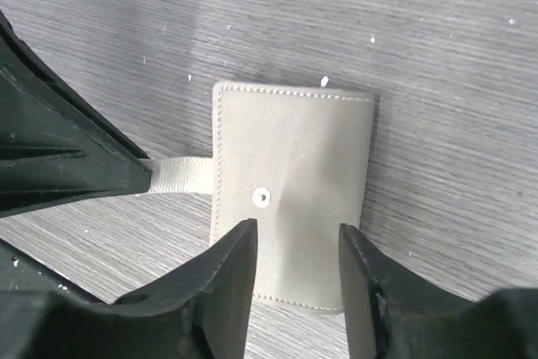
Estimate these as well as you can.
[request] How far do the fingertips need to slide left or right to match up with the strap seen at (181,173)?
[reply] left by 0.062 m
[request] the depth at the strap seen at (181,173)?
[reply] about 0.203 m
